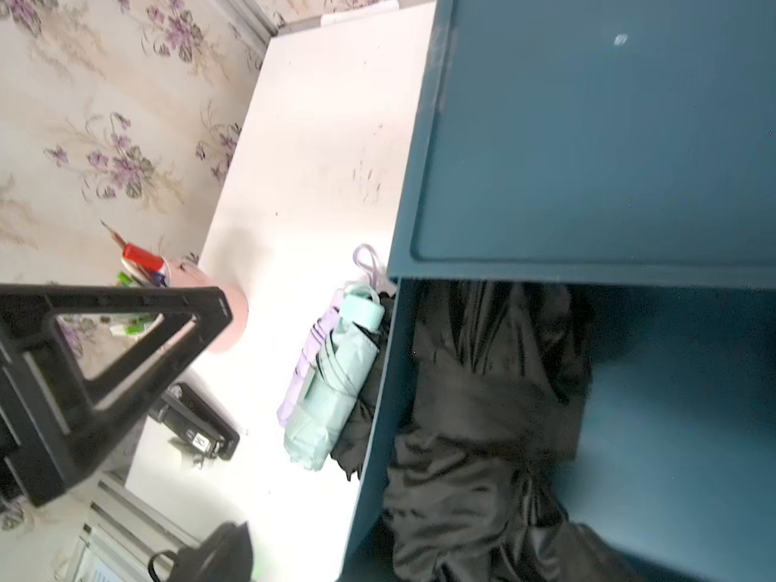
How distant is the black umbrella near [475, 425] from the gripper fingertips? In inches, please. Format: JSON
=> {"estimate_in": 3.7}
